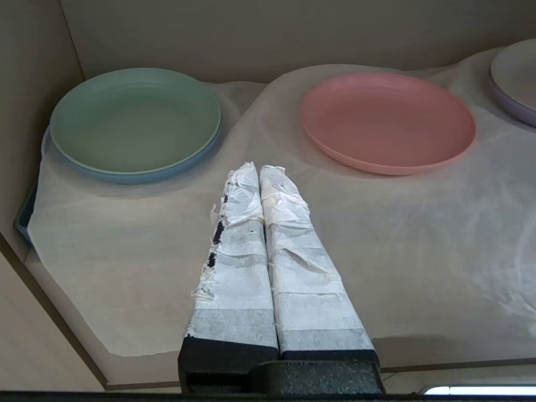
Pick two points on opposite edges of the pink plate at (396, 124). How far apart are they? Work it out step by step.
Real size ≈ 19.6 cm
Opposite edges: (301, 118), (475, 129)
Size in pixels = √((475 − 301)² + (129 − 118)²) = 174 px
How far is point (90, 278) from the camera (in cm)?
42.6
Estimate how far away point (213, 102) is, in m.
0.473
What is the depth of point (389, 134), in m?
0.453
